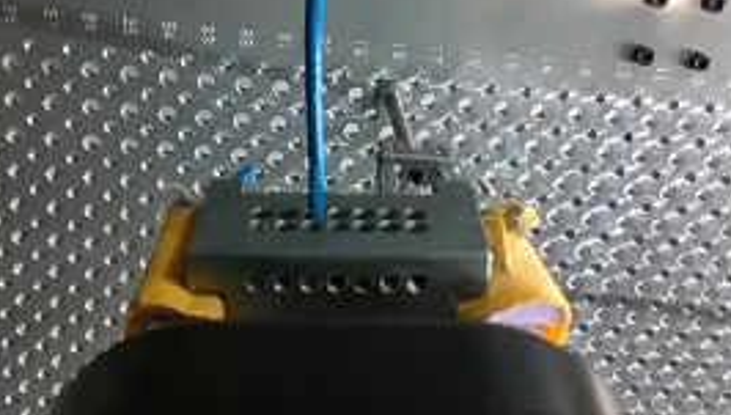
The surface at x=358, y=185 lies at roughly forty-six centimetres from the camera.
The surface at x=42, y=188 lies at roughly forty-five centimetres from the camera.
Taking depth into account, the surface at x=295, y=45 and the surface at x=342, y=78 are three centimetres apart.
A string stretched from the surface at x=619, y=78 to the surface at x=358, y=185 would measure fifteen centimetres.
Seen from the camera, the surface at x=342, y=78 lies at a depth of forty-four centimetres.
